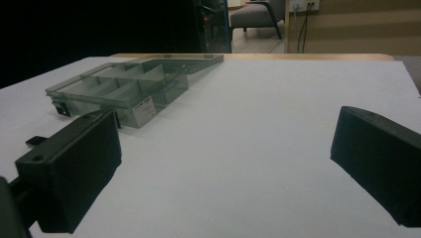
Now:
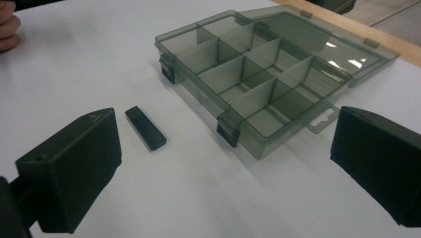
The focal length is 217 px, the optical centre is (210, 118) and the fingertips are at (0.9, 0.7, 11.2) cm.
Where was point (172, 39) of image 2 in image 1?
[62, 89]
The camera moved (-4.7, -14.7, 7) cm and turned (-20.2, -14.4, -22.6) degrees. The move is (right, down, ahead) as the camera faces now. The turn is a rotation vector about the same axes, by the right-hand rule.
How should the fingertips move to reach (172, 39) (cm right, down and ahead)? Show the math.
Match in image 1: (62, 89)
Lens distortion: small
Corrected for the turn = (62, 89) rotated by (20.2, 14.4, 22.6) degrees = (152, -34)
Shift in y = -34 - 39 = -73 px
Pixels from centre = -34 - 118 = -152 px
Depth = (focal length * move down - pixels from centre * move ahead) / shift = (217 * (-14.7) - (-152) * 7) / (-73) = (-3189.9 - (-1064)) / (-73) = -2125.9 / (-73) = 29.1 cm
Right of the camera ~ -5.1 cm
Down from the camera ~ -10.8 cm
Offset = (right, down, depth) - fingertips = (-5.1, -10.8, 29.1) - (0.9, 0.7, 11.2) = (-6.0, -11.5, 17.9) cm
Is that point where the fingertips would close? no
